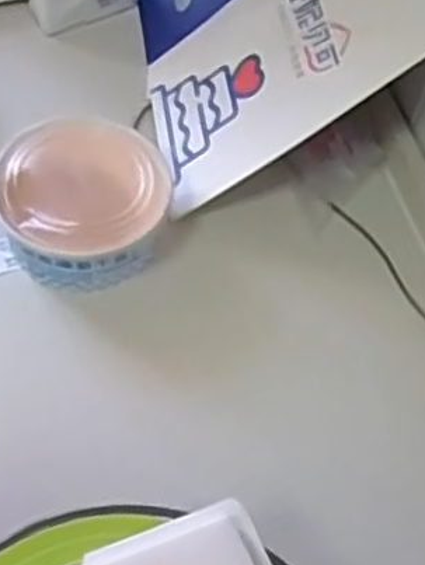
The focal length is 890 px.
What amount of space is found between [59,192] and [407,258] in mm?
335

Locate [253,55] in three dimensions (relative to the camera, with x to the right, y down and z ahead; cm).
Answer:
(3.9, -22.0, 87.0)

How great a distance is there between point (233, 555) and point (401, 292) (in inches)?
14.41

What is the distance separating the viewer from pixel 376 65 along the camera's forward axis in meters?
0.755

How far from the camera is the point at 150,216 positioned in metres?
0.766

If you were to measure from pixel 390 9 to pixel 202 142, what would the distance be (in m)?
0.218

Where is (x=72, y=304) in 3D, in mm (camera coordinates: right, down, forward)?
(-128, 21, 805)

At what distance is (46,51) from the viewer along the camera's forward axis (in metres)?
0.989

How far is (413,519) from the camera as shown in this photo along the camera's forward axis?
0.734 m

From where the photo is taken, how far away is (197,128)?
893 millimetres

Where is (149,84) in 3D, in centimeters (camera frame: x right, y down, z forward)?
(-6.8, -21.2, 95.7)

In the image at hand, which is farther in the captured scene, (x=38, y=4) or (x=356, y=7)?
(x=38, y=4)

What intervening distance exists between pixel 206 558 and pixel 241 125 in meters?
0.446

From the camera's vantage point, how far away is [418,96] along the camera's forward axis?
86.5 centimetres

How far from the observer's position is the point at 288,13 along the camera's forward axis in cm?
85.8

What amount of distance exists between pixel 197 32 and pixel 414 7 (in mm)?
270

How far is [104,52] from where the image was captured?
98.5 centimetres

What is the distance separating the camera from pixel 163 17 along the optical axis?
99.0cm

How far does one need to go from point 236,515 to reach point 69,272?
11.94 inches
